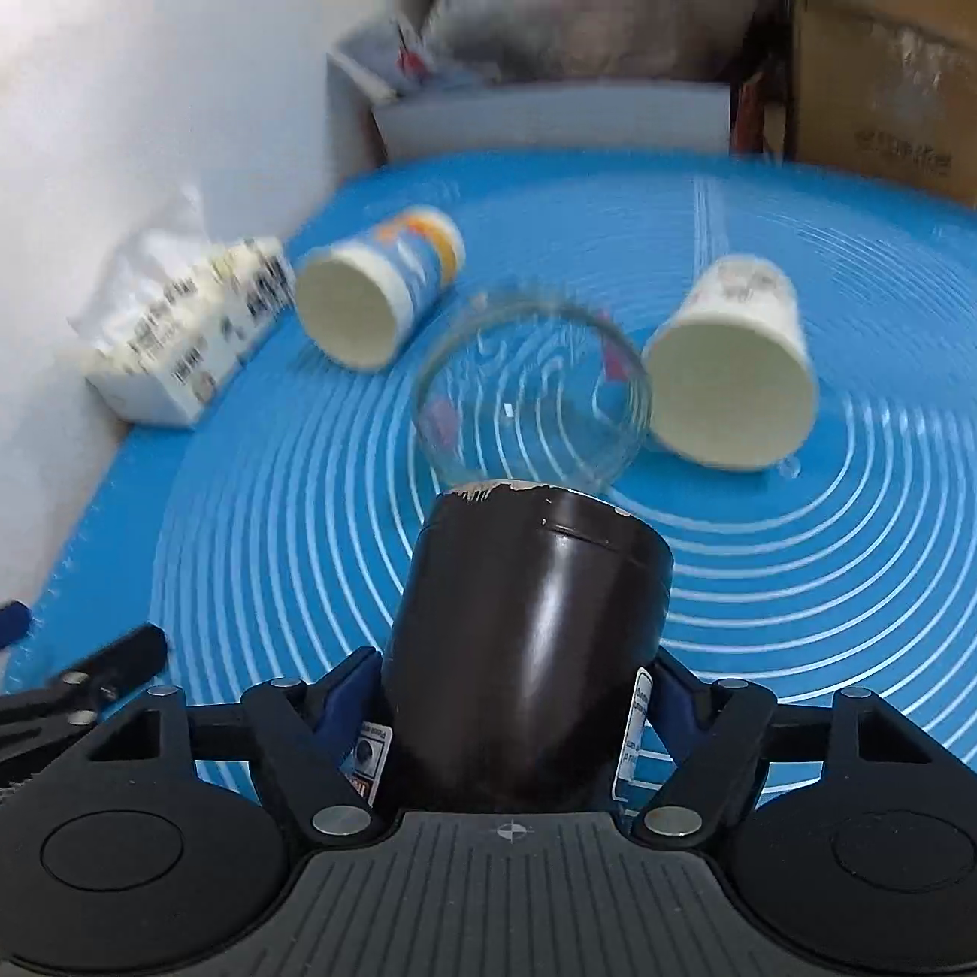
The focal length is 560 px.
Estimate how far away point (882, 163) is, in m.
0.396
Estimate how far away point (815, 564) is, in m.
0.199
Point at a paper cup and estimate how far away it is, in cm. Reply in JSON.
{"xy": [729, 364], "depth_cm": 18.9}
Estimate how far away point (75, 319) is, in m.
0.237
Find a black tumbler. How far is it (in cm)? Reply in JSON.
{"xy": [528, 622], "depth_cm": 10.3}
